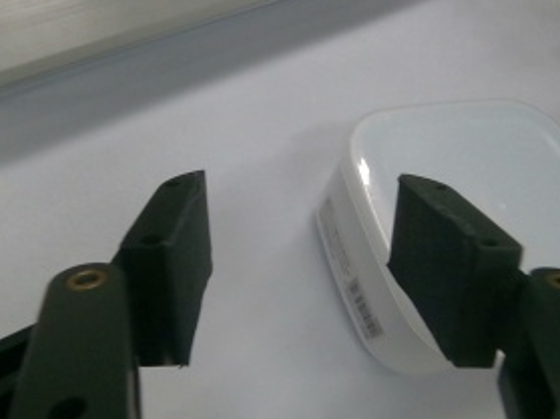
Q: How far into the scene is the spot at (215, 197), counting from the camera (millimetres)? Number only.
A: 229
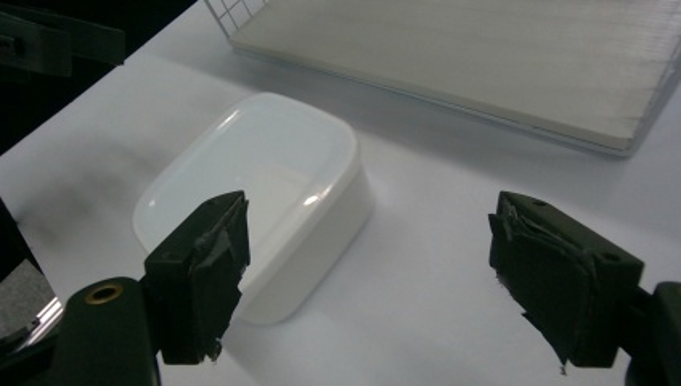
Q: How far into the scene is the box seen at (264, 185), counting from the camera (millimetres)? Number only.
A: 193
